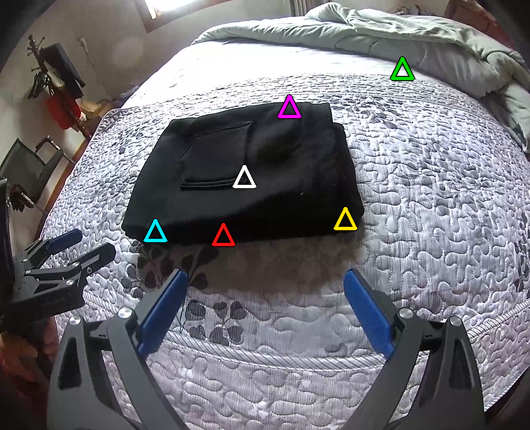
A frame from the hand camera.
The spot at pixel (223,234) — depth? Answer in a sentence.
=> That's 8.5 in.
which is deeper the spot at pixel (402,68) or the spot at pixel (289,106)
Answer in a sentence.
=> It would be the spot at pixel (402,68).
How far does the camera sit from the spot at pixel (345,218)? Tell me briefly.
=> Approximately 7.6 in.
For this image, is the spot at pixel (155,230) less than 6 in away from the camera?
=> no
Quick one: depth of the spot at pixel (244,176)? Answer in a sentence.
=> It's 8.6 in away.
